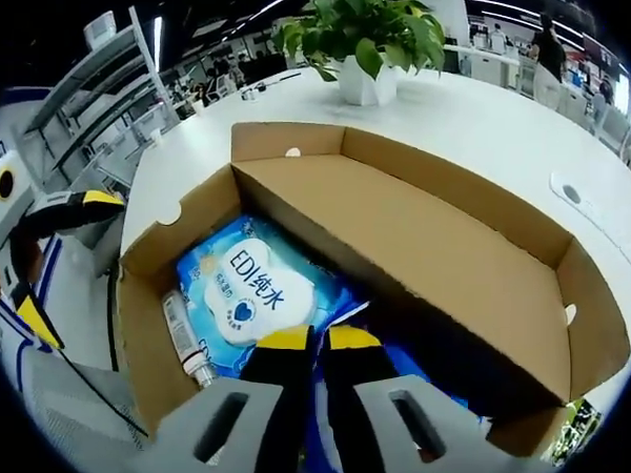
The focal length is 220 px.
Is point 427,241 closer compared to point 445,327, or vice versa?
point 445,327

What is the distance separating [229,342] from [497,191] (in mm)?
247

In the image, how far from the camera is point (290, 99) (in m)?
0.612

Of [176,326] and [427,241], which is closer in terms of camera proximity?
[427,241]

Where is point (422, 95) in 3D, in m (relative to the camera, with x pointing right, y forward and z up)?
(0.272, 0.431, 0.357)

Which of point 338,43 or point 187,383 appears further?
point 338,43

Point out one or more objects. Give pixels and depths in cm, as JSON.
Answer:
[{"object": "box", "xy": [443, 258], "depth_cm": 10.3}, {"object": "thin tube", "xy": [185, 342], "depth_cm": 14.8}, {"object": "wipes pack", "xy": [243, 292], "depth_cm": 15.5}]

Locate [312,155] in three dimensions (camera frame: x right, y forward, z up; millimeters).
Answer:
(-3, 252, 97)

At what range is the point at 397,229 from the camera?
0.121 metres

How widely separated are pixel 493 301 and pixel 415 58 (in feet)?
1.549

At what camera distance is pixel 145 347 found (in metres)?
0.113

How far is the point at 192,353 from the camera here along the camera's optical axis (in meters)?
0.141

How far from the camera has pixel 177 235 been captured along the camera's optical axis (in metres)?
0.183

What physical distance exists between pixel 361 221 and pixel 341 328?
59 millimetres

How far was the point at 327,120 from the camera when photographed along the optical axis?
0.419 m

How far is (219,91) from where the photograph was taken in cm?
388.3

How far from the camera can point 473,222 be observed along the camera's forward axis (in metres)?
0.160

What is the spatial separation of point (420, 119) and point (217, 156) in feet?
1.449
